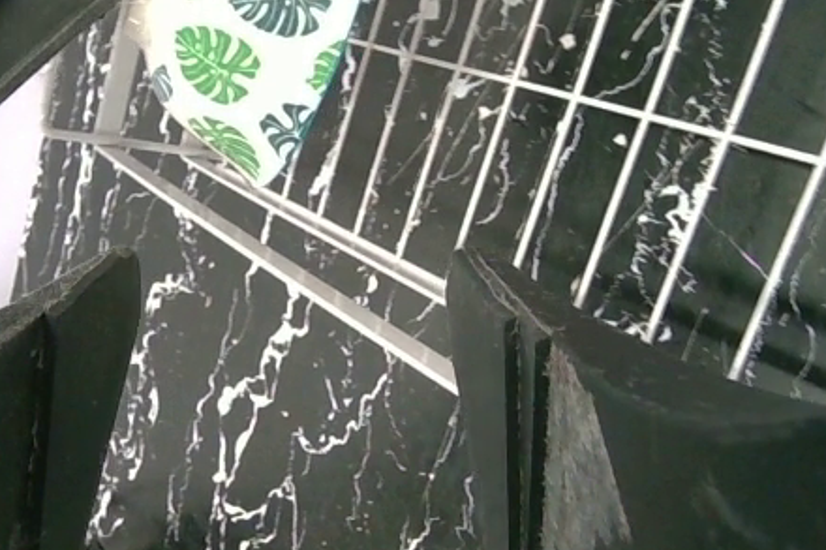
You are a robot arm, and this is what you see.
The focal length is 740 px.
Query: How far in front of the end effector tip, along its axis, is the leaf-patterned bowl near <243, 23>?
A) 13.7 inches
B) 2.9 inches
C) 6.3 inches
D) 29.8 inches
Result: B) 2.9 inches
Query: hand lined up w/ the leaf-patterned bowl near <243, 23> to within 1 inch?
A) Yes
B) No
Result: A) Yes
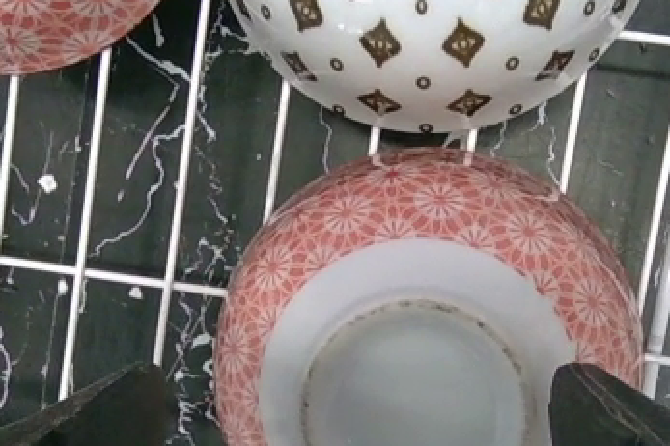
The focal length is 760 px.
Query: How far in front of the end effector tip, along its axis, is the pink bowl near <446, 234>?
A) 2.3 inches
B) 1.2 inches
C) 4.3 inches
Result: B) 1.2 inches
